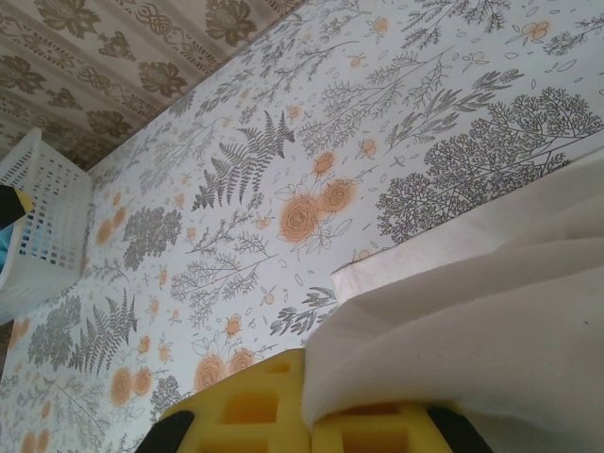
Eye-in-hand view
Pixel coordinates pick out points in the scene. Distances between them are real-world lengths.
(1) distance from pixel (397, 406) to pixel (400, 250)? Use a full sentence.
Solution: The real-world distance between pixel (397, 406) and pixel (400, 250) is approximately 21.6 centimeters.
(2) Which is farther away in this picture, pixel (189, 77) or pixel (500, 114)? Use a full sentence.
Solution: Comparing pixel (189, 77) with pixel (500, 114), the object at greater depth is pixel (189, 77).
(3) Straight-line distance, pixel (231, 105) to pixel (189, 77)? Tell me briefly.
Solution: The distance from pixel (231, 105) to pixel (189, 77) is 14.4 centimeters.
